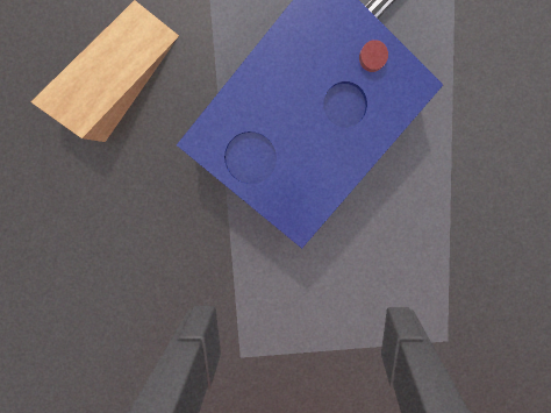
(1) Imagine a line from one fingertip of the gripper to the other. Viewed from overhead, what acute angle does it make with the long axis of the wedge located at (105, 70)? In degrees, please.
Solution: 53°.
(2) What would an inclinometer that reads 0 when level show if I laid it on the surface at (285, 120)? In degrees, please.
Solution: 0°.
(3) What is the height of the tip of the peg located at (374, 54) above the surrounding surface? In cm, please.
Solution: 0.9 centimeters.
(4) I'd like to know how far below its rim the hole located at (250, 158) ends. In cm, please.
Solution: 0.6 centimeters.
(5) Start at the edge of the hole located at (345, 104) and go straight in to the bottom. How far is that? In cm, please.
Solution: 0.8 centimeters.
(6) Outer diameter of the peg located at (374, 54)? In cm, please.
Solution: 2.5 centimeters.
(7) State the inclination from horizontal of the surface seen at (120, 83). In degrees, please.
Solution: 17°.
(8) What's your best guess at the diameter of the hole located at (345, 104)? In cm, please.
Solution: 4.2 centimeters.
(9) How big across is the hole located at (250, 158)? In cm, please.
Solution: 5.0 centimeters.
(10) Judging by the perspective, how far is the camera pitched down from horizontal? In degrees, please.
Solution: 84°.
